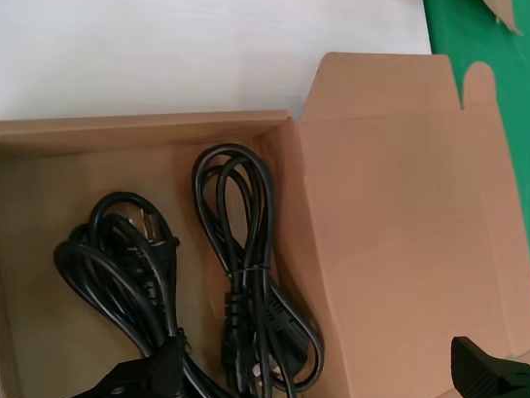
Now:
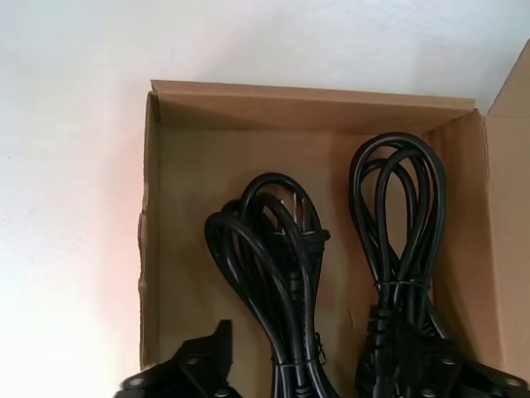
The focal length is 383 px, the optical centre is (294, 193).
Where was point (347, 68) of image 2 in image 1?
[208, 83]
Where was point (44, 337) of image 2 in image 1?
out of view
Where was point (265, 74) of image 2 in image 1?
[135, 94]
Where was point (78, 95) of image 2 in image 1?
out of view
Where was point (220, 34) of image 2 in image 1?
[83, 59]
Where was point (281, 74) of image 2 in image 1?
[150, 93]
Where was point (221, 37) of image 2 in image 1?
[84, 62]
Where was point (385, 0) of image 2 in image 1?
[232, 19]
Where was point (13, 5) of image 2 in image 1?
out of view
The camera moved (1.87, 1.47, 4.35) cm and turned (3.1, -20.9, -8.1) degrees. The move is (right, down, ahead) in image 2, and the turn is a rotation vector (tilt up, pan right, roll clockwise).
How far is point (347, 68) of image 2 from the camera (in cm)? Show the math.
Match in image 1: (208, 83)
Lens distortion: small
Corrected for the turn = (208, 83) rotated by (-3.1, 20.9, 8.1) degrees = (364, 105)
Disparity in y = 105 - 68 = 37 px
Pixels from centre = 105 - 193 = -88 px
Depth = (focal length * move down - pixels from centre * move ahead) / disparity = (383 * 1.47 - (-88) * 4.35) / 37 = (563.01 - (-382.8)) / 37 = 945.81 / 37 = 25.6 cm
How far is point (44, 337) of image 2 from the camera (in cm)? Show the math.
Match in image 1: out of view, so can't triangulate
Depth by eye ≈ 19.6 cm
